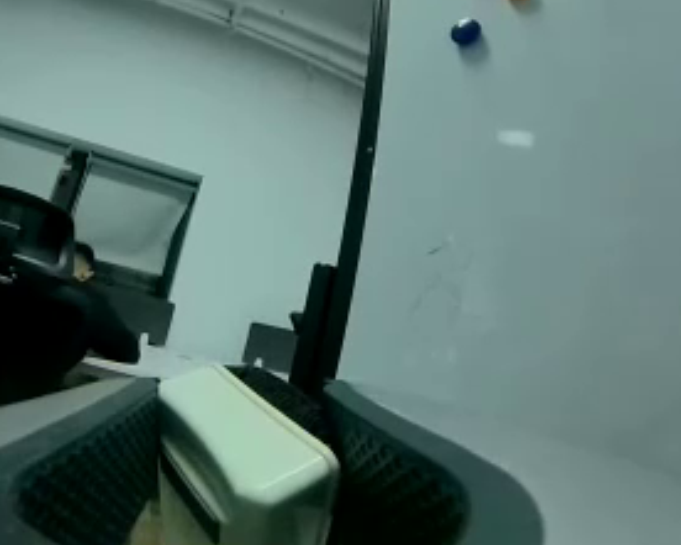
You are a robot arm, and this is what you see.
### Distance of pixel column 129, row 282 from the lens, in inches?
78.9in

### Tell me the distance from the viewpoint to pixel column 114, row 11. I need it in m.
1.665m

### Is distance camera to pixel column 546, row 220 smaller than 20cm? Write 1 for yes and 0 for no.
0

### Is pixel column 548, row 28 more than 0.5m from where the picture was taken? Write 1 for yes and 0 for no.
0

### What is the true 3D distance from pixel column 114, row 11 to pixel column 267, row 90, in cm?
113.9cm

